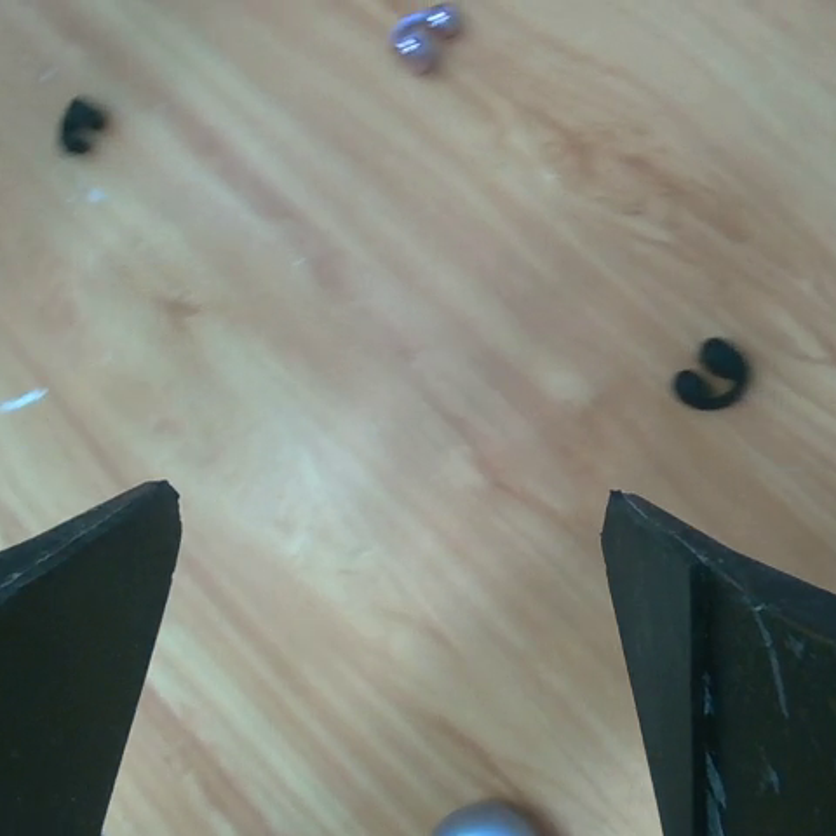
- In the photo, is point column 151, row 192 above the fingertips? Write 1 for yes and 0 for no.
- 1.
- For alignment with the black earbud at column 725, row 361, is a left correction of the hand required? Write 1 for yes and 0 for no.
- 0
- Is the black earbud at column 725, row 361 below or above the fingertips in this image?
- The black earbud at column 725, row 361 appears above the fingertips in the image.
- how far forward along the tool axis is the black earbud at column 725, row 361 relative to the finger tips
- Roughly 10.3 centimeters ahead of the tips.
